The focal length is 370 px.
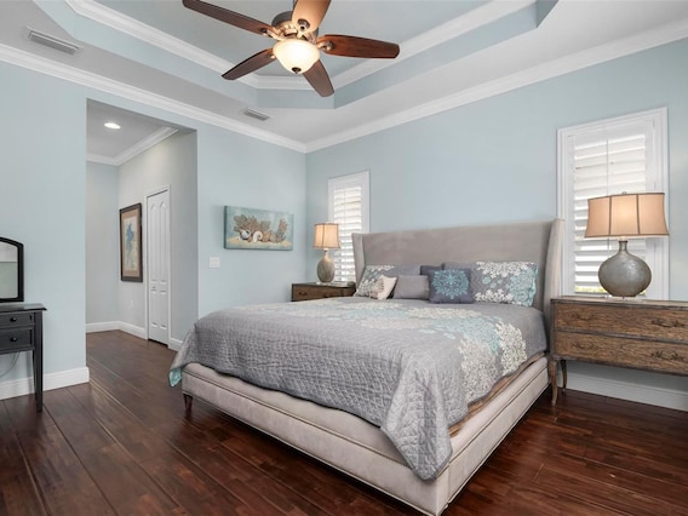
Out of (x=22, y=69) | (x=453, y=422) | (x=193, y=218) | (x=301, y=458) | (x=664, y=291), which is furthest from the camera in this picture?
(x=193, y=218)

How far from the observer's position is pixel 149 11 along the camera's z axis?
309 centimetres

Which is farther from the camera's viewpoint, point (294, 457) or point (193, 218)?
point (193, 218)

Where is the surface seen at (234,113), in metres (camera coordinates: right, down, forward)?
(-1.31, -1.74, 4.43)

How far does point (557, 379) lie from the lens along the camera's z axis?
10.4ft

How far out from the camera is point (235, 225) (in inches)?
185

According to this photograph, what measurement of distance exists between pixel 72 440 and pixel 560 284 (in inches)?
151

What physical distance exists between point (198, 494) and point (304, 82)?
13.0ft

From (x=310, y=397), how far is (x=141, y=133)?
4930mm

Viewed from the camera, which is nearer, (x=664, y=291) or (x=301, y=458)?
(x=301, y=458)

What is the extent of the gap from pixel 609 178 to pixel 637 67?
2.90 feet

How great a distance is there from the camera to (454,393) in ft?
5.23

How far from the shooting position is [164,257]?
16.9 ft

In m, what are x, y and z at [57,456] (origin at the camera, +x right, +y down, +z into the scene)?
(-1.64, 1.14, 2.15)

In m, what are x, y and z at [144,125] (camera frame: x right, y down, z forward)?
(-2.60, -1.74, 4.86)

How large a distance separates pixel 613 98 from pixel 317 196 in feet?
11.9

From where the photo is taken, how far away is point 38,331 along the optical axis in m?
2.90

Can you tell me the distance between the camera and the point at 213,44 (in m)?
3.54

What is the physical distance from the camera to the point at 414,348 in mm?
1621

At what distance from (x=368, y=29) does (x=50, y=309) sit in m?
3.80

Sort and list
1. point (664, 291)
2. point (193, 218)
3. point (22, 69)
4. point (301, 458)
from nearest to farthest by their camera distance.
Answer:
point (301, 458) → point (664, 291) → point (22, 69) → point (193, 218)

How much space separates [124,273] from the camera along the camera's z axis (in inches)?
247
